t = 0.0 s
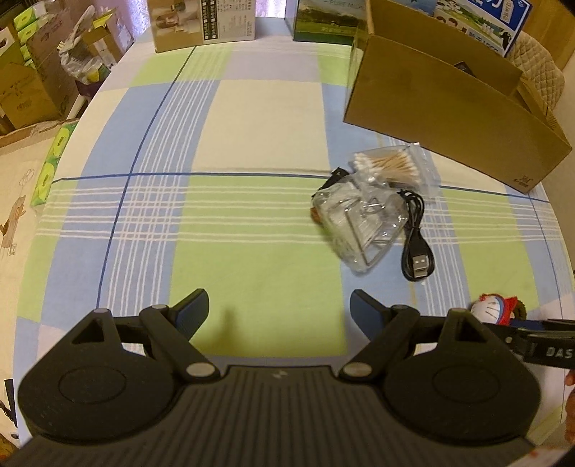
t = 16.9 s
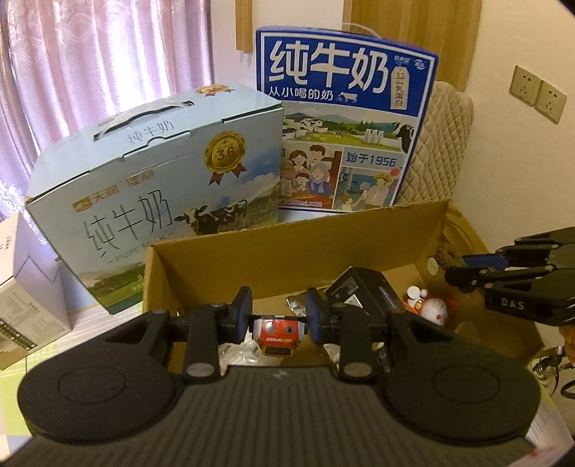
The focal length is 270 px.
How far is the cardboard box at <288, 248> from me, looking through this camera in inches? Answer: 10.4 inches.
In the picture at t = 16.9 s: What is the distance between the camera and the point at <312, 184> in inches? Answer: 15.8 inches.
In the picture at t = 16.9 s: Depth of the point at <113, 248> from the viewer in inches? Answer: 9.5 inches.
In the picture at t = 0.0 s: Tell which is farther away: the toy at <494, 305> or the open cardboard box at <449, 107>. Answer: The open cardboard box.
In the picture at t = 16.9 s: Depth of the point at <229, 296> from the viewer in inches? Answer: 12.0 inches.
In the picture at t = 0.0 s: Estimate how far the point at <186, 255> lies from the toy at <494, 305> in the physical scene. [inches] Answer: 11.5 inches.
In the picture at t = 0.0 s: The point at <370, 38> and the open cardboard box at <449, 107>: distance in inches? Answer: 4.8 inches.
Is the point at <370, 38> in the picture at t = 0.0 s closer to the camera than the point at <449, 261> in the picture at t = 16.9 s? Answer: Yes.
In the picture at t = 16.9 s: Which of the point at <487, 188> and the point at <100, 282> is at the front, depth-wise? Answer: The point at <100, 282>.
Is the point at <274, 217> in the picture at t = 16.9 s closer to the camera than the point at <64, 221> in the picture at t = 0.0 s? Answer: No.
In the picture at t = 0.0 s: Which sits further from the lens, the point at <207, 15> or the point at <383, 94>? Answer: The point at <207, 15>.
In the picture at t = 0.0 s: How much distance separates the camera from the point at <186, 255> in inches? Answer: 9.0 inches.
